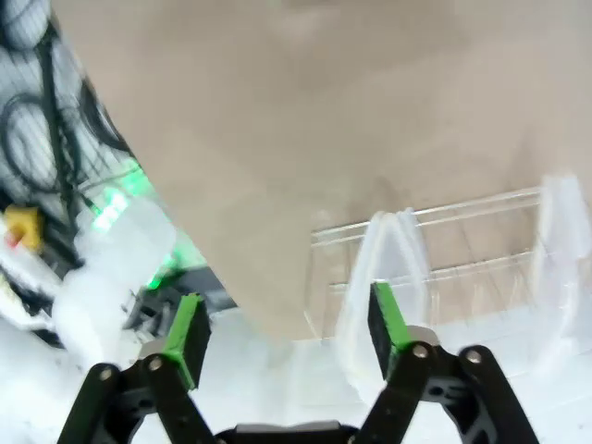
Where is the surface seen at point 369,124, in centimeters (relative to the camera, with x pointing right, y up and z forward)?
(6.2, 8.8, 27.0)

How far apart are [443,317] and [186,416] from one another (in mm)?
432

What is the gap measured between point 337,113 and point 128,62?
0.192 metres

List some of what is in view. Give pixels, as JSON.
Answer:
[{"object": "upright clear lids", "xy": [400, 262]}]

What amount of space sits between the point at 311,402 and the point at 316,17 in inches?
58.02

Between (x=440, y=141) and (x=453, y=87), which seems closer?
(x=453, y=87)

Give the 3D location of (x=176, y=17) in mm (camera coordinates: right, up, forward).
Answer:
(-97, 171, 222)

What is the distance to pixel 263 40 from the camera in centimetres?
23.3

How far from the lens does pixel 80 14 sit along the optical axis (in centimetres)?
21.5

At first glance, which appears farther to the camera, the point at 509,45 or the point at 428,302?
the point at 428,302

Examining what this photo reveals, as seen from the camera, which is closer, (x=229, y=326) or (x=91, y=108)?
(x=91, y=108)

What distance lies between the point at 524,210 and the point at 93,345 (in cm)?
53.7

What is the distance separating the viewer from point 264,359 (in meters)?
1.631

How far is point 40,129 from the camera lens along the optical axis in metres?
0.463

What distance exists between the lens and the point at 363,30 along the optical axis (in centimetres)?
21.9

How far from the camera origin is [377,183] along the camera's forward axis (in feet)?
1.007

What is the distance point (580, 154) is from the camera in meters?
0.246

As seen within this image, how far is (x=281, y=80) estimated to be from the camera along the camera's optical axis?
0.253 m
